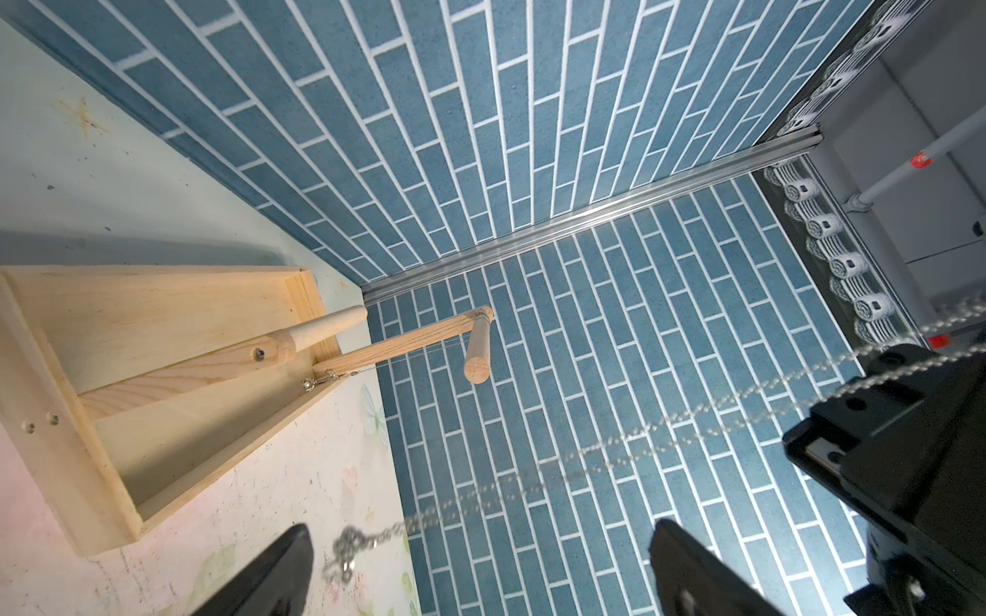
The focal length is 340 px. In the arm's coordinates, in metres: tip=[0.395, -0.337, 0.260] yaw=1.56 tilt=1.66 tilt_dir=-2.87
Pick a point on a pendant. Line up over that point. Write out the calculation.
Pendant: at (320, 378)
Going straight down, the gripper lands: left of the picture
Error right in the picture ≈ 0.001 m
Error up in the picture ≈ 0.354 m
Picture right, in the arm's axes = (cos(yaw), sin(yaw)) = (cos(1.56), sin(1.56)) = (0.011, 1.000)
Picture up, in the arm's axes = (-sin(yaw), cos(yaw)) = (-1.000, 0.011)
Move = error right × picture right + error up × picture up = 0.001 × (0.011, 1.000) + 0.354 × (-1.000, 0.011) = (-0.354, 0.005) m
Goal = tip + move = (0.395, -0.337) + (-0.354, 0.005) = (0.041, -0.332) m
Distance to move = √((-0.354)² + 0.005²) = 0.354 m
Lined up before moving (within 0.02 m)? 0.354 ≥ 0.02, so no
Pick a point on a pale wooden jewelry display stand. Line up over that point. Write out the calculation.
Pale wooden jewelry display stand: at (161, 319)
Going straight down, the gripper lands: left of the picture
Error right in the picture ≈ -0.106 m (as if seen from straight overhead; perspective puts the point's pixel right of the landing spot)
Error up in the picture ≈ 0.191 m
Picture right, in the arm's axes = (cos(yaw), sin(yaw)) = (cos(1.56), sin(1.56)) = (0.011, 1.000)
Picture up, in the arm's axes = (-sin(yaw), cos(yaw)) = (-1.000, 0.011)
Move = error right × picture right + error up × picture up = -0.106 × (0.011, 1.000) + 0.191 × (-1.000, 0.011) = (-0.192, -0.104) m
Goal = tip + move = (0.395, -0.337) + (-0.192, -0.104) = (0.203, -0.441) m
Distance to move = √((-0.192)² + (-0.104)²) = 0.218 m
Lined up before moving (within 0.02 m)? 0.218 ≥ 0.02, so no
